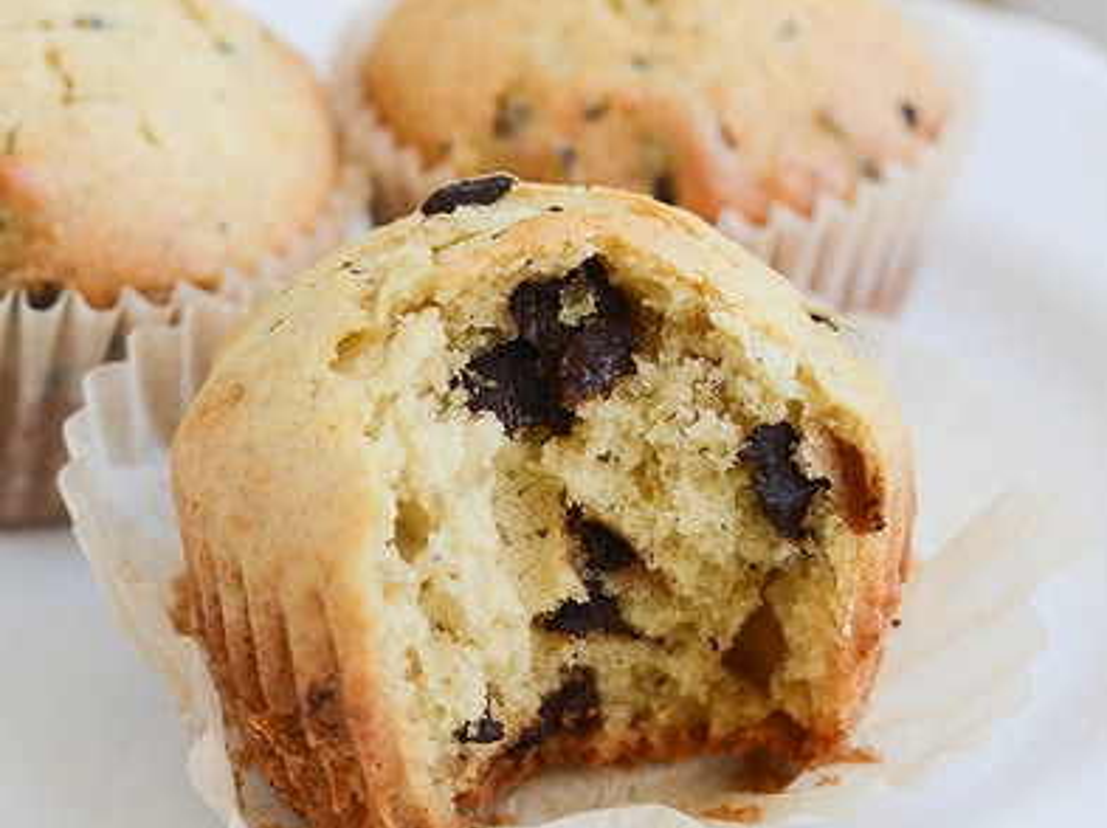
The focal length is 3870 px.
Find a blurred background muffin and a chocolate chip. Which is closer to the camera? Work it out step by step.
Blurred background muffin: pixel (668, 80), depth ≈ 42.6 cm
Chocolate chip: pixel (578, 333), depth ≈ 36.0 cm
Compare the depths: 36.0 < 42.6
Answer: chocolate chip
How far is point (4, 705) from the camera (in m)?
0.381
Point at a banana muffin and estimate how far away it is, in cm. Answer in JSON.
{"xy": [533, 513], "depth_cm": 36.5}
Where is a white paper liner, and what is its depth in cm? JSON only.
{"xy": [638, 806], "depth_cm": 36.1}
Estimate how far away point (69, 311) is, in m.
0.399
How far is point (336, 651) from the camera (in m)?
0.349
